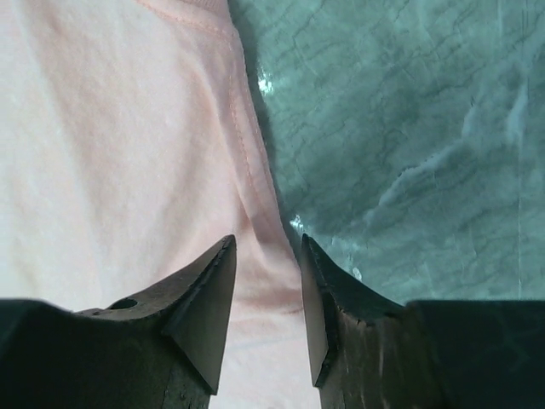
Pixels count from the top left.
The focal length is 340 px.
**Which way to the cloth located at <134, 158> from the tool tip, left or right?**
Left for the cloth located at <134, 158>.

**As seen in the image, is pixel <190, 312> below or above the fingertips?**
In the image, pixel <190, 312> is below the fingertips.

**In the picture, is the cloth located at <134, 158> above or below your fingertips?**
In the picture, the cloth located at <134, 158> is above the fingertips.

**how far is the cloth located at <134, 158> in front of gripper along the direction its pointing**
1.6 in from the fingertips.

